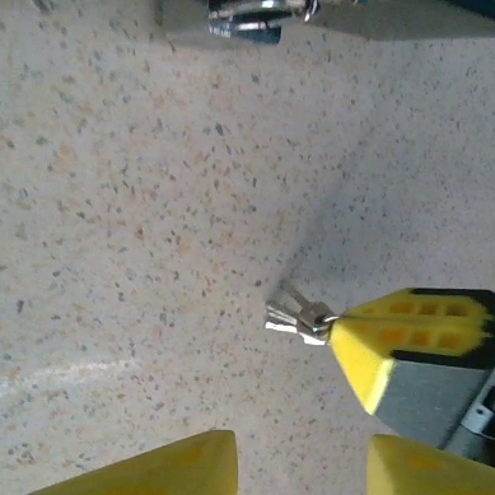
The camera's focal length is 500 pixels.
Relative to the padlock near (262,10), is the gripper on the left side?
nope

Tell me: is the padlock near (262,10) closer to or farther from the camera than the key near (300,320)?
closer

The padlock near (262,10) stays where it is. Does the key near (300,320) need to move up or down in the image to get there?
up

